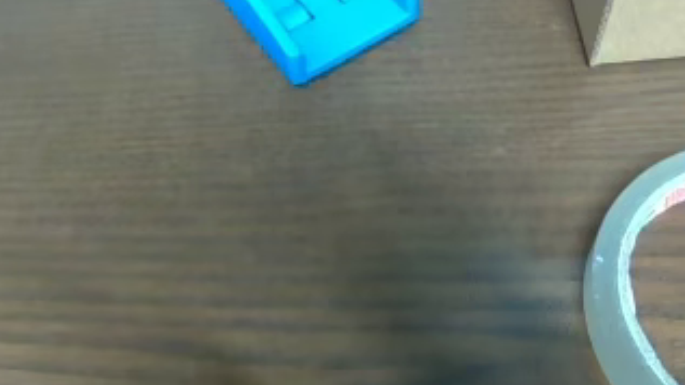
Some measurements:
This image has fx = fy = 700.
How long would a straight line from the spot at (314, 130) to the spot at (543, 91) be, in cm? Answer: 7.5
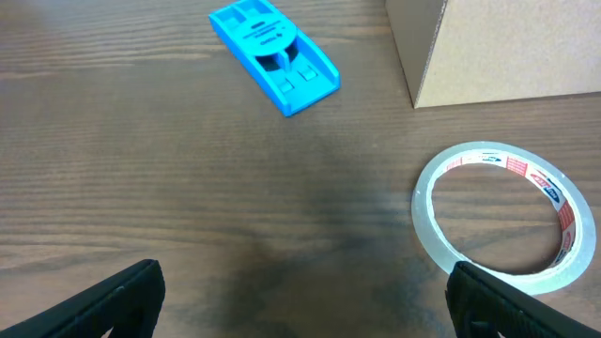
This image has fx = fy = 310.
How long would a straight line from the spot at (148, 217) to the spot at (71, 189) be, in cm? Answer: 7.2
